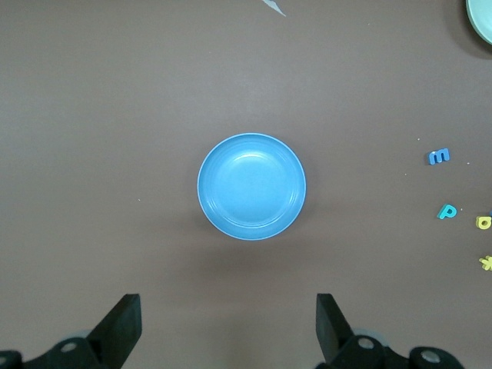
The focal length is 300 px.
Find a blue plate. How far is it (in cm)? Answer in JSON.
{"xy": [251, 178], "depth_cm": 55.4}
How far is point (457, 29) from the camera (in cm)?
52.2
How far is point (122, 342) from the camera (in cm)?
12.8
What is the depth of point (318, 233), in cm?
57.8
